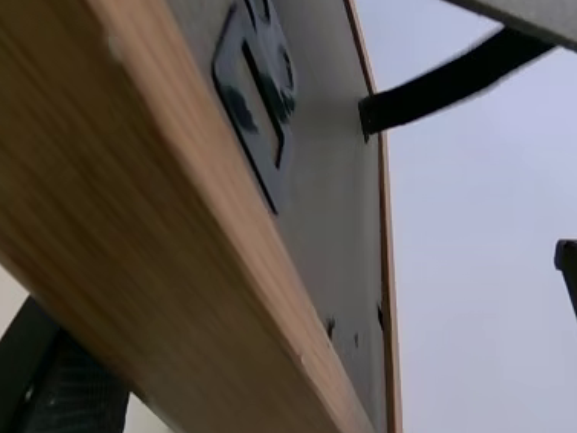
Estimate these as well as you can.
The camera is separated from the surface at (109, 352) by 0.070 meters.
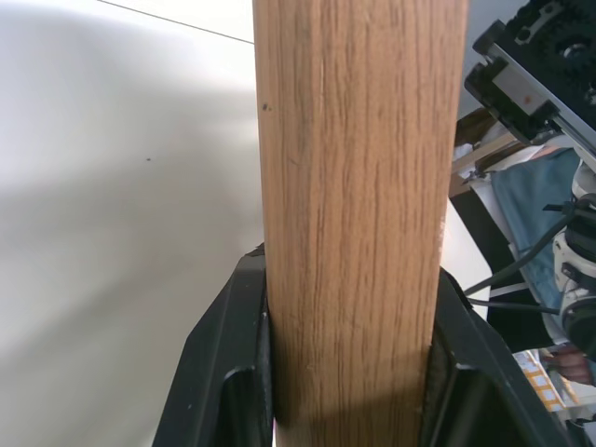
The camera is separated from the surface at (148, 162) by 0.237 meters.
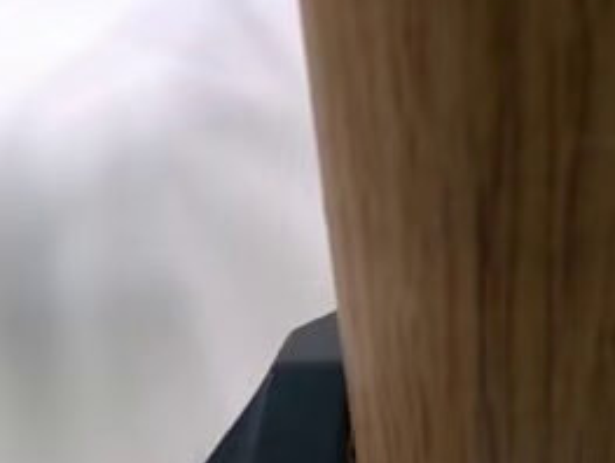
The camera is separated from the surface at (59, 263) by 0.309 meters.
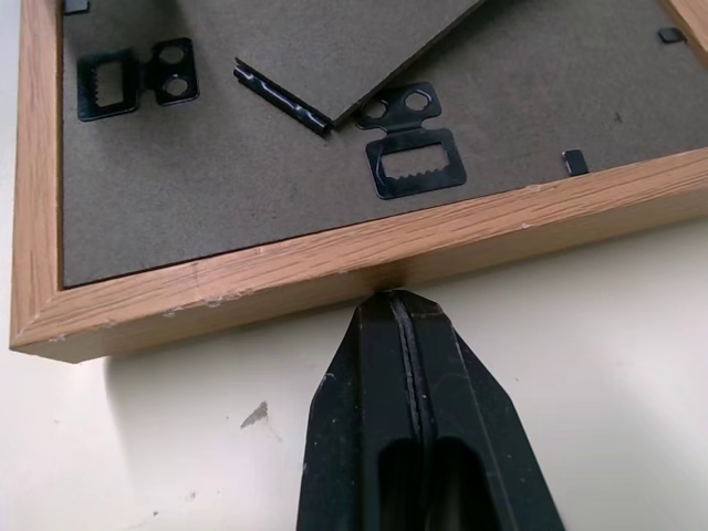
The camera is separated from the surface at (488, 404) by 0.064 meters.
